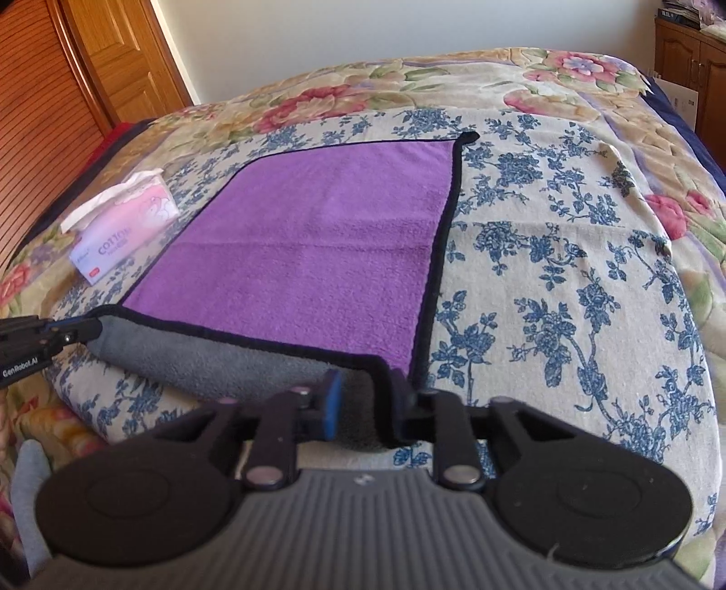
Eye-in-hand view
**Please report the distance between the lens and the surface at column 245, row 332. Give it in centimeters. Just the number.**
21.3

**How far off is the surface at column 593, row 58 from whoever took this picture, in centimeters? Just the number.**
51.3

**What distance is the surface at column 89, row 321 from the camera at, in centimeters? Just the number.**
20.9

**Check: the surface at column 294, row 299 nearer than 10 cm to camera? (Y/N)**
N.

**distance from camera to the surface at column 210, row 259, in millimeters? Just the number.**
281

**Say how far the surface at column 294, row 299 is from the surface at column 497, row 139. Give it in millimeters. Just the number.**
291

